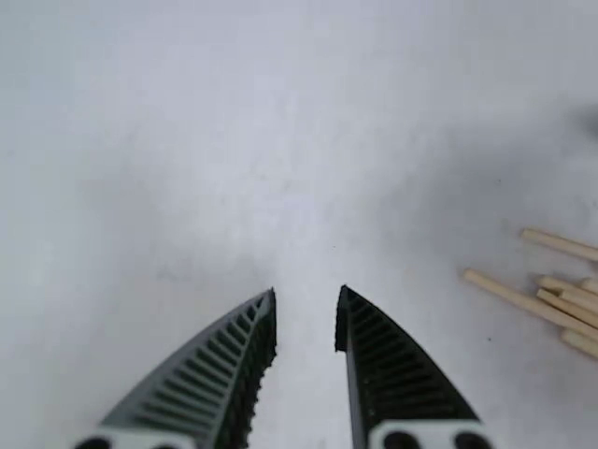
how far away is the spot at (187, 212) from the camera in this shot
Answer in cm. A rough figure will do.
It's 19 centimetres away.

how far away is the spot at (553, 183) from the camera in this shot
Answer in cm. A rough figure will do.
It's 18 centimetres away.

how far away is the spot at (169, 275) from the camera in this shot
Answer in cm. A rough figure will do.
It's 18 centimetres away.

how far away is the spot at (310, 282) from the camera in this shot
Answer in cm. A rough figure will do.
It's 17 centimetres away.

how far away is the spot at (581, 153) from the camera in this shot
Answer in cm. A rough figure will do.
It's 18 centimetres away.

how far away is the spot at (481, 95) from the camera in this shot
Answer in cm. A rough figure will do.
It's 19 centimetres away.

